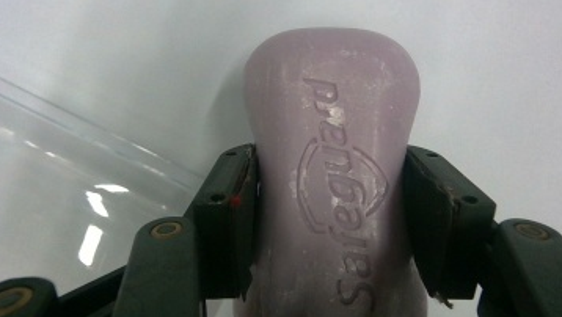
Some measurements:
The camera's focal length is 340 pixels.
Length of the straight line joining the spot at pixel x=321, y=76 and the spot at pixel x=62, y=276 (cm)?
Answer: 13.6 cm
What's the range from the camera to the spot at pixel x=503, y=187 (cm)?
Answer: 13.1 cm
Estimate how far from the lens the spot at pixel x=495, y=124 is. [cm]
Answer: 12.9 cm
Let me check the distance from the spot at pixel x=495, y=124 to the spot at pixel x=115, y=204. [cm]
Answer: 15.3 cm
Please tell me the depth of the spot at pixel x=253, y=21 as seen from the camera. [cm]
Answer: 12.9 cm
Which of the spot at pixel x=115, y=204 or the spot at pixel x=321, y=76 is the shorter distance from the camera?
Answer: the spot at pixel x=321, y=76
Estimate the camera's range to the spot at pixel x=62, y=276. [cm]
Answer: 14.1 cm
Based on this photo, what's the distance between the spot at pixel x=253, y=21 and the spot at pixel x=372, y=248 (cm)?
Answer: 9.6 cm
